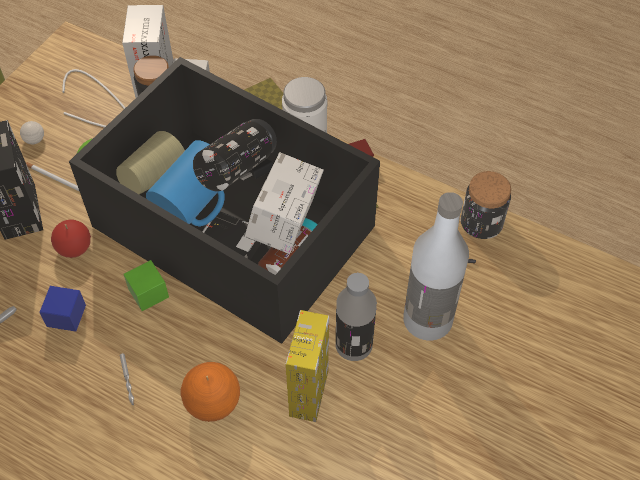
the ball at column 31, row 132 or the bottle at column 437, row 273 farther away: ball
the point at column 91, row 384-the point at column 634, row 135 closer to camera: point at column 91, row 384
nearer the camera, the cup at column 149, row 162 or the point at column 412, row 151: cup at column 149, row 162
camera depth of the point at column 297, row 230 (cm): 135
more distant of the point at column 302, row 26 / the point at column 109, row 237: point at column 302, row 26
the bottle at column 437, row 273 to the ball at column 31, row 132 dist (cm): 77
